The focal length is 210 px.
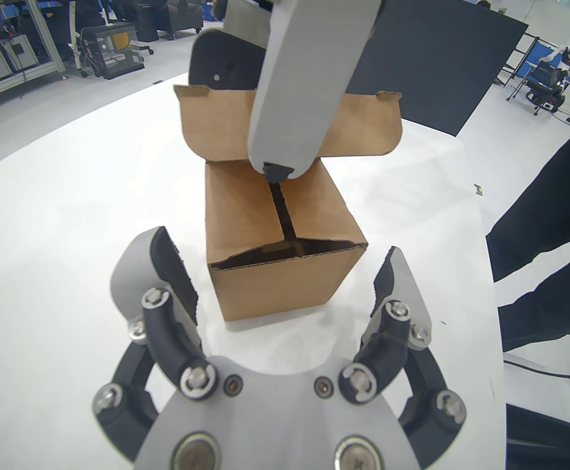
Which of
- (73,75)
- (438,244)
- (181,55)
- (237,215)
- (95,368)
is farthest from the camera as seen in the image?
(181,55)

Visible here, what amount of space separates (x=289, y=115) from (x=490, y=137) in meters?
3.360

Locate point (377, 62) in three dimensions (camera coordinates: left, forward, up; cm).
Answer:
(-38.1, 77.1, 66.9)

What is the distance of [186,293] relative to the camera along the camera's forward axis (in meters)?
0.102

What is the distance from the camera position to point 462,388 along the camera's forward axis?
0.458 feet

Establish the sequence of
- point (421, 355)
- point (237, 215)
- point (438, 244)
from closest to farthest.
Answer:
point (421, 355) < point (237, 215) < point (438, 244)

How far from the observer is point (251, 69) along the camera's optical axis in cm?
8.7

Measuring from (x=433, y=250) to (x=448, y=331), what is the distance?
3.31 inches

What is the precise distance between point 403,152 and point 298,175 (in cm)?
33.6

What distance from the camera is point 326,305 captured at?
0.172 meters

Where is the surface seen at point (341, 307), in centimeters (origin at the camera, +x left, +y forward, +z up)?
(-5.1, 17.2, -5.6)

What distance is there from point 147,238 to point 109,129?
33.8 cm

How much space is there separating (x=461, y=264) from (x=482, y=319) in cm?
5.7

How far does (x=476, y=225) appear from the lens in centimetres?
24.5

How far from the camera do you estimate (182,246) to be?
195 millimetres

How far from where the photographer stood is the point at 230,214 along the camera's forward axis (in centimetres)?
10.3

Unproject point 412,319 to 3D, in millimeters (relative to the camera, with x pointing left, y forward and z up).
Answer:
(-53, 82, -32)

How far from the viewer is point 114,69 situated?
2.147 meters

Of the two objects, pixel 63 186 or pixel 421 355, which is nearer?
pixel 421 355

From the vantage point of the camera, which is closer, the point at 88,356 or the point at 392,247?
the point at 392,247

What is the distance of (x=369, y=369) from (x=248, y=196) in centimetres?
8.8

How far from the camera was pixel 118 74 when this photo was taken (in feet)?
7.232

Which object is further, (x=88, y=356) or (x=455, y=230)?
(x=455, y=230)
